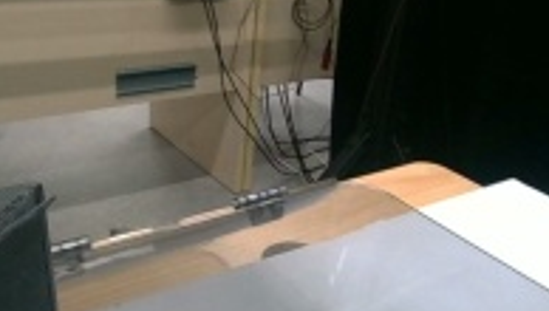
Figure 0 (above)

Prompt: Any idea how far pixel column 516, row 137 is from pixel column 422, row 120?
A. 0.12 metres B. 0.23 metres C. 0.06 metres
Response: B

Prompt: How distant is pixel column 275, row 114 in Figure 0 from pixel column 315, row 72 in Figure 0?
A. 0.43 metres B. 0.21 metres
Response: B

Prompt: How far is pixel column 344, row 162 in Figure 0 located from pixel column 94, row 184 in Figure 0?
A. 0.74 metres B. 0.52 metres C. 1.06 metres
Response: A

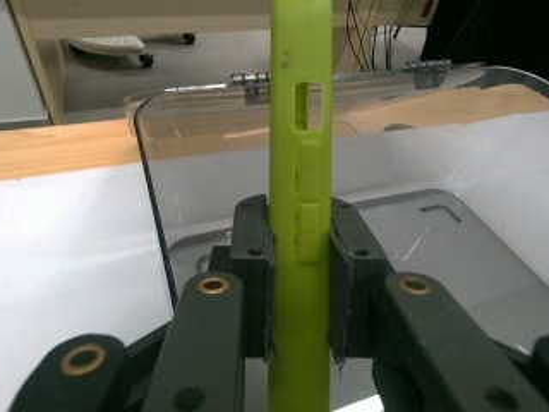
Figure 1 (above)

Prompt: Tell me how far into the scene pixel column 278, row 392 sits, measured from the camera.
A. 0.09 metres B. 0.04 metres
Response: A

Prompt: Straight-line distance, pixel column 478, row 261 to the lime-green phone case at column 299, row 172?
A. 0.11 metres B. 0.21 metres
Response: B

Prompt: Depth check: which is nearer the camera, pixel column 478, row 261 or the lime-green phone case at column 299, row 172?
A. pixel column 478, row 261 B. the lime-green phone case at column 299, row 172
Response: B

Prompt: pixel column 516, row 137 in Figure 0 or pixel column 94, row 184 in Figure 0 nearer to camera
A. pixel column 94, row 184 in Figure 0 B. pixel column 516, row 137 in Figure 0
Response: B

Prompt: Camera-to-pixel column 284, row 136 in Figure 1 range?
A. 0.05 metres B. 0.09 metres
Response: B

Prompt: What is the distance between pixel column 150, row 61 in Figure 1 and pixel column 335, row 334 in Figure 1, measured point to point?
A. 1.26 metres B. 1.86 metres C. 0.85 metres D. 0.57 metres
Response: B

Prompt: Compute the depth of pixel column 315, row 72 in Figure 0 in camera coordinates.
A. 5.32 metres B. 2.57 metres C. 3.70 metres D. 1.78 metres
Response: D

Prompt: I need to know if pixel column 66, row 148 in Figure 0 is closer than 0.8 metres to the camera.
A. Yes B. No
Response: B

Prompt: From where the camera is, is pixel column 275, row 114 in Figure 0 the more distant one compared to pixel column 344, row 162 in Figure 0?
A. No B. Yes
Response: B

